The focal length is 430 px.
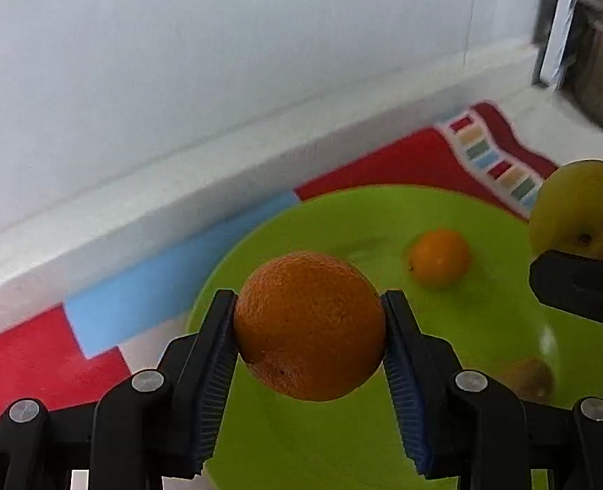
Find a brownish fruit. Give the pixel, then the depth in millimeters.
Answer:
[528,378], 167 millimeters

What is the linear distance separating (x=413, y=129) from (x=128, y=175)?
210mm

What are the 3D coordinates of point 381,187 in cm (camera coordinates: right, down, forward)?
(5.0, -3.6, 26.4)

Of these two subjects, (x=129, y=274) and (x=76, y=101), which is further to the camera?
(x=129, y=274)

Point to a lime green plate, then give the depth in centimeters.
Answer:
[333, 472], 16.6 centimeters

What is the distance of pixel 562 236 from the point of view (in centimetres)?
13.6

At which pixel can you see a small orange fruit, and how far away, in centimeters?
[440,255], 21.6 centimeters

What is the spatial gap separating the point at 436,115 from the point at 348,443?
25.7cm

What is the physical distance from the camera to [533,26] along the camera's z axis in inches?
14.37

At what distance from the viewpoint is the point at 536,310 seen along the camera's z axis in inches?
8.23

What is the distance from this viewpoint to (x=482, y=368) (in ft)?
0.643

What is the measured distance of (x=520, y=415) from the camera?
0.210ft

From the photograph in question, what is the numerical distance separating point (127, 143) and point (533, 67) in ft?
1.334

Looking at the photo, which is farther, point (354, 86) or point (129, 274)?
point (354, 86)

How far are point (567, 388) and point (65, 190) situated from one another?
278 millimetres

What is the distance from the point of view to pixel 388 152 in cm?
29.4

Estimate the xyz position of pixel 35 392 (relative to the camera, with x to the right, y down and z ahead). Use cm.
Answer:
(-14.0, 8.3, 18.7)

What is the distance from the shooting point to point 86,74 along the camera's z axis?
0.171 metres

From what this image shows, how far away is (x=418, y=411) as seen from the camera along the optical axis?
0.073 metres

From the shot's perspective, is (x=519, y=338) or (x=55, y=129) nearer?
(x=55, y=129)

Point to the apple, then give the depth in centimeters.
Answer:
(590, 218), 12.7 centimeters
